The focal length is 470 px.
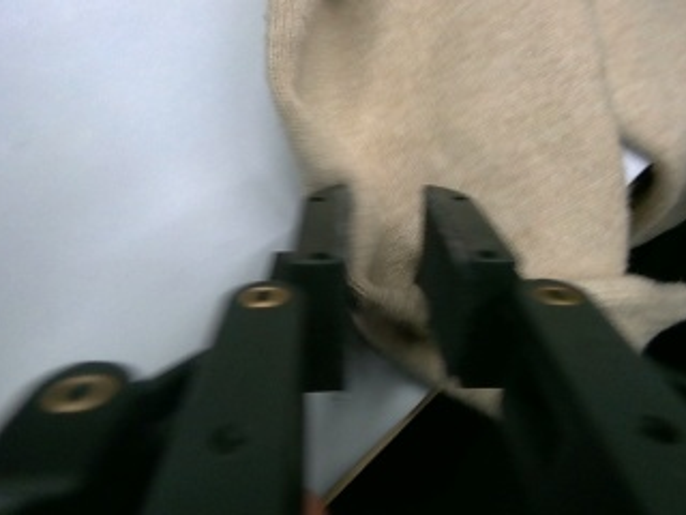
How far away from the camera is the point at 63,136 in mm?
125

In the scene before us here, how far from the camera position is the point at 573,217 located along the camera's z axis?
0.107m

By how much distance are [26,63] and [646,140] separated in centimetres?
17.6

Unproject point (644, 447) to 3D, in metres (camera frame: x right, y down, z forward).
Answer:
(0.030, 0.019, 0.045)

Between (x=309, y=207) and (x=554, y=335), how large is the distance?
0.052 meters

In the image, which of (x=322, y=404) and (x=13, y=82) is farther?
(x=13, y=82)

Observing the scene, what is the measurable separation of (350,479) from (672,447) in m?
0.066

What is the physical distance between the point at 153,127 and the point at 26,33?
5.4cm

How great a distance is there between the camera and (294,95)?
101 mm

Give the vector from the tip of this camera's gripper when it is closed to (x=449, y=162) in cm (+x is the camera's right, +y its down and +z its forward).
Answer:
(1.7, -1.9, 0.6)

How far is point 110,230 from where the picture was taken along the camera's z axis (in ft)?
0.373

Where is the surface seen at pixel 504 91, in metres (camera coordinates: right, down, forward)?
(0.041, -0.042, 0.115)

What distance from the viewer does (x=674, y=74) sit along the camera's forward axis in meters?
0.135

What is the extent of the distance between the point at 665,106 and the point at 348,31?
93 mm

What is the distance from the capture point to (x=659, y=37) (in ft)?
0.458

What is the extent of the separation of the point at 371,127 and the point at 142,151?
0.199ft

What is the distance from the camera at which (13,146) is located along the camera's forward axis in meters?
0.122

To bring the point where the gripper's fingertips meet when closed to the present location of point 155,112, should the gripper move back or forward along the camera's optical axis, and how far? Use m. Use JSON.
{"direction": "forward", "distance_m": 0.022}

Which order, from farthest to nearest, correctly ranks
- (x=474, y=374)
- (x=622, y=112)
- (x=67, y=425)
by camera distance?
(x=622, y=112) > (x=474, y=374) > (x=67, y=425)

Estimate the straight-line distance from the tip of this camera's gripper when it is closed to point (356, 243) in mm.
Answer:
10

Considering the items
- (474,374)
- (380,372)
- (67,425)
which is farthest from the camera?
(380,372)

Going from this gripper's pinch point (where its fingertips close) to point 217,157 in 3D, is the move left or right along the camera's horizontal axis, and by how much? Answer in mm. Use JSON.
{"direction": "left", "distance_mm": 42}

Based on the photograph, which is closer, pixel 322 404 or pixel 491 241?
pixel 491 241

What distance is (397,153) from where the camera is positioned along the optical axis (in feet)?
0.372

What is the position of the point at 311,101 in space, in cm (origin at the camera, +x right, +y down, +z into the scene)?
(-0.7, -3.6, 10.8)

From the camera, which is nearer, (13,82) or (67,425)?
(67,425)

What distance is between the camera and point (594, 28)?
0.123m
